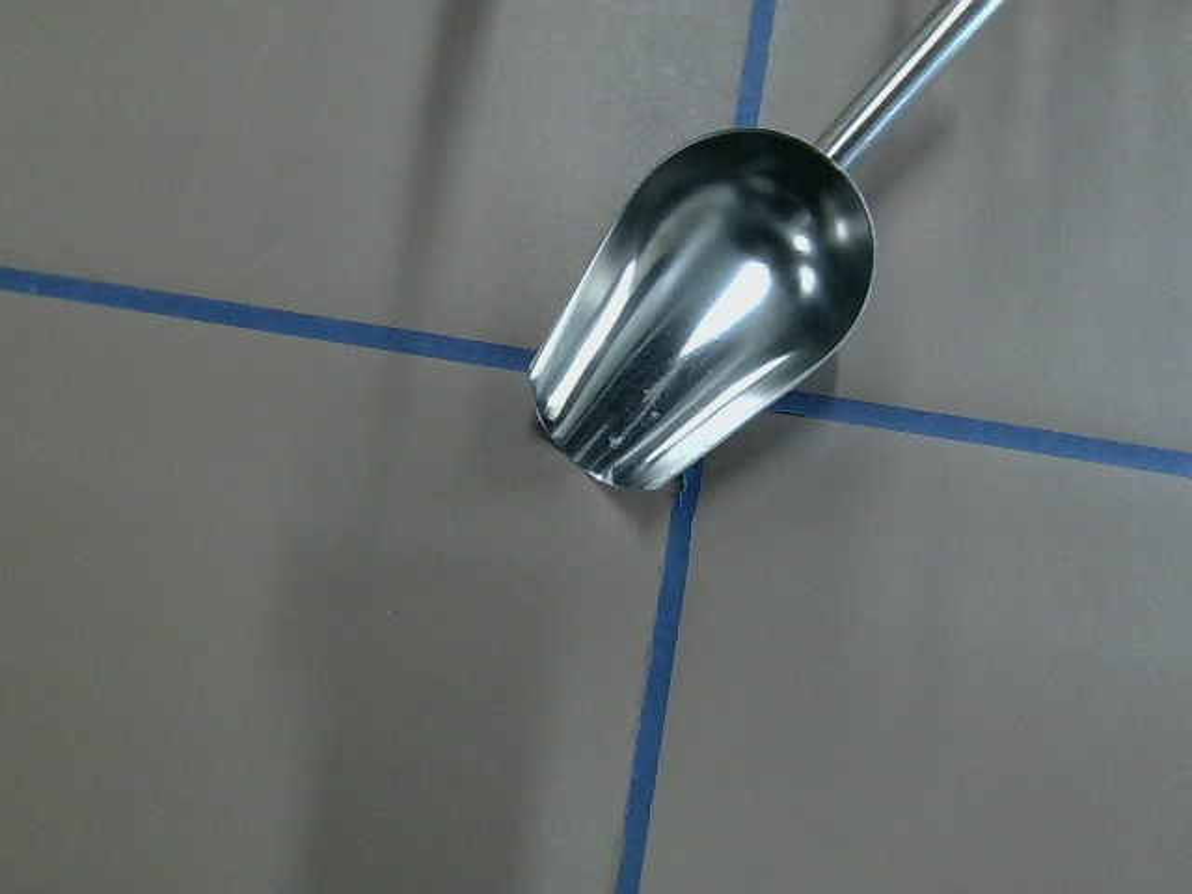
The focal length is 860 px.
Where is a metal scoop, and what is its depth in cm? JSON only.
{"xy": [706, 338], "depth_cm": 33.9}
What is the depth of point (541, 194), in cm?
36.8
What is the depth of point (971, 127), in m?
0.37
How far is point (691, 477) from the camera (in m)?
0.35
